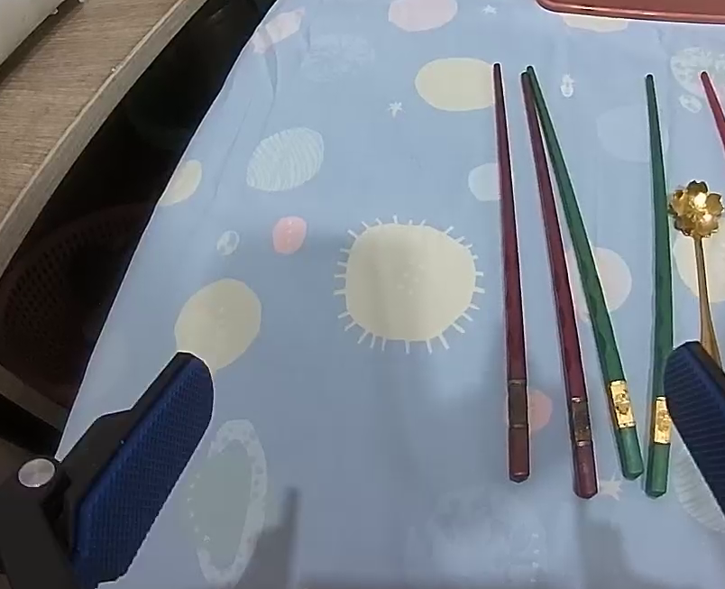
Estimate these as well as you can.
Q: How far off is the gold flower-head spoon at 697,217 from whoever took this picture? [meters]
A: About 0.223 m from the camera.
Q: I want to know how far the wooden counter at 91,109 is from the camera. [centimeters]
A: Around 30.7 cm.
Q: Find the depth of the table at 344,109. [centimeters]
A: It's 31.6 cm away.
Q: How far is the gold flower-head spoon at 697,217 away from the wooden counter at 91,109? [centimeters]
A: Roughly 34.9 cm in a straight line.
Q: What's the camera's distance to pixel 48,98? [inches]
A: 12.9 in, roughly.
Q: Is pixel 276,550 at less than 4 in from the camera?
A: nope
